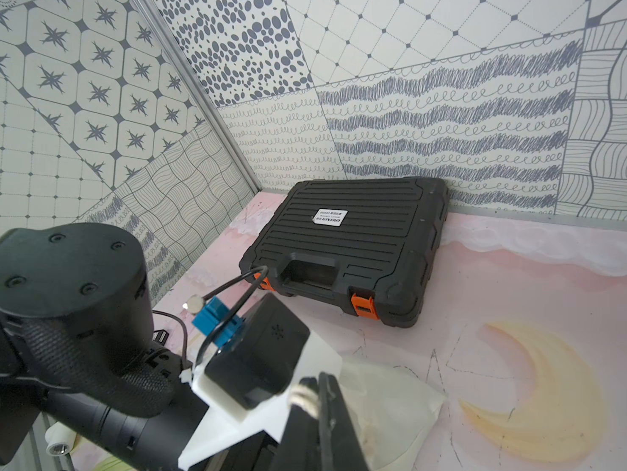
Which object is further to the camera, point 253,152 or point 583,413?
point 253,152

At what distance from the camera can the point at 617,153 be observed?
1.277 feet

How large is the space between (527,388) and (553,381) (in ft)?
0.098

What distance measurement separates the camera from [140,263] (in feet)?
0.483

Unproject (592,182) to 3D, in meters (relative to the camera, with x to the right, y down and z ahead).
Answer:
(0.426, -0.075, 0.430)

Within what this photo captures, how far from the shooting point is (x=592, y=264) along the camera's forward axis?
1.328 ft

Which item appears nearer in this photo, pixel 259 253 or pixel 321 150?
pixel 259 253

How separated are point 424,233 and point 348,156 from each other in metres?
0.285

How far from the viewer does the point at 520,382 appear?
350 millimetres

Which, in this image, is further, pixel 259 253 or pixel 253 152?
pixel 253 152

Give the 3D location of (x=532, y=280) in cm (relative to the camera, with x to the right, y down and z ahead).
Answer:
(32.5, 6.2, 42.2)

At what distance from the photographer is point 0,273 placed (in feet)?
0.417

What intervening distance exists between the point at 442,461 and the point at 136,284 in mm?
373

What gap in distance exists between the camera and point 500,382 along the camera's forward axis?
0.358m

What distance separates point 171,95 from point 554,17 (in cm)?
80.2

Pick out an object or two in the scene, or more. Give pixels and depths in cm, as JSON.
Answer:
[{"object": "black case", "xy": [352, 245], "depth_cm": 50.5}]

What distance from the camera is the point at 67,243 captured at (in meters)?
0.146

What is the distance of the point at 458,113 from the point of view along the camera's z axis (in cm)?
46.8
